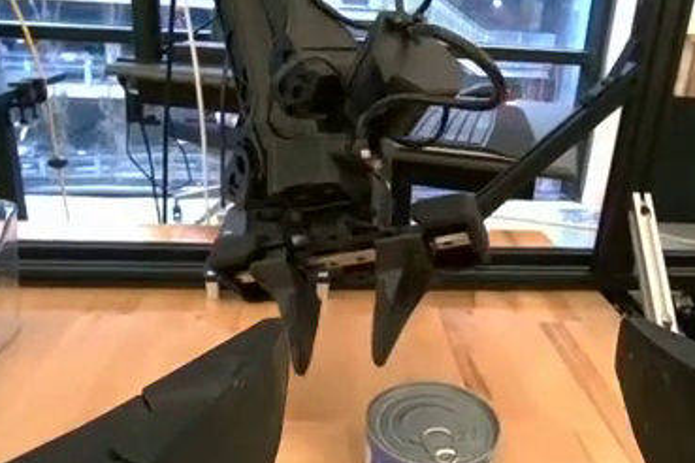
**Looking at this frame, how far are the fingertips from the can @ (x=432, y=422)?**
310 mm

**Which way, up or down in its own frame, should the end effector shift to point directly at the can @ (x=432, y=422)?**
down

